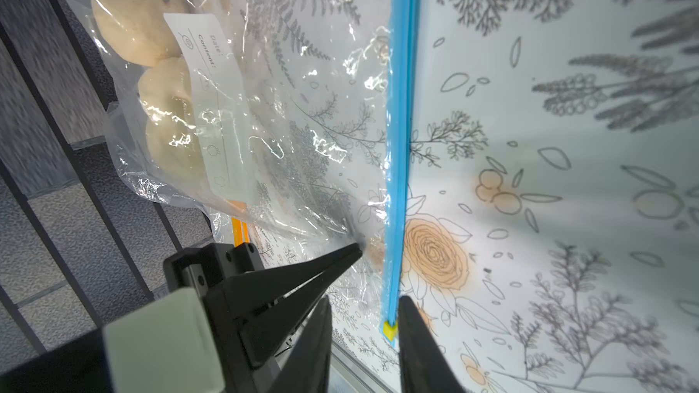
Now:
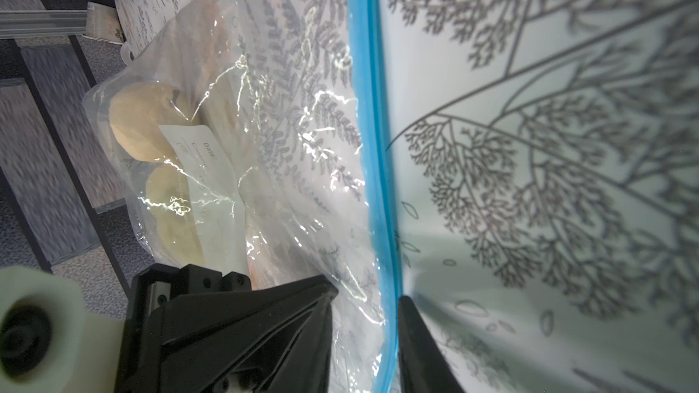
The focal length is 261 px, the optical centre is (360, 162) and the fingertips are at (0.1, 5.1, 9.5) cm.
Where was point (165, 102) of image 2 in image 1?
out of view
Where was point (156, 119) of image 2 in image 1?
[149, 14]
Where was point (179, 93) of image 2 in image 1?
out of view
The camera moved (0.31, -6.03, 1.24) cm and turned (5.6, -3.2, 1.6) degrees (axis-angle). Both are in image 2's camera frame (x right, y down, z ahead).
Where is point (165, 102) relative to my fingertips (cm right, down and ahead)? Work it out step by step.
Match in image 1: out of view, so can't triangulate
Depth by eye ≈ 23.0 cm
Right of the camera ≈ -17.4 cm
Down from the camera ≈ -5.0 cm
From the fingertips = (right, down, depth) - fingertips = (-17.4, -5.0, 23.0) - (0.1, 5.1, 9.5) = (-17.5, -10.1, 13.5) cm
Between the fingers? no
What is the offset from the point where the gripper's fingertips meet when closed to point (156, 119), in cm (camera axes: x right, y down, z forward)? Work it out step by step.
Match in image 1: (149, 14)
Lens distortion: small, but non-square pixels can throw off triangulation
Depth by eye ≈ 22.3 cm
Right of the camera ≈ -17.5 cm
Down from the camera ≈ -3.4 cm
From the fingertips = (right, down, depth) - fingertips = (-17.5, -3.4, 22.3) - (0.1, 5.1, 9.5) = (-17.6, -8.5, 12.8) cm
Between the fingers? no
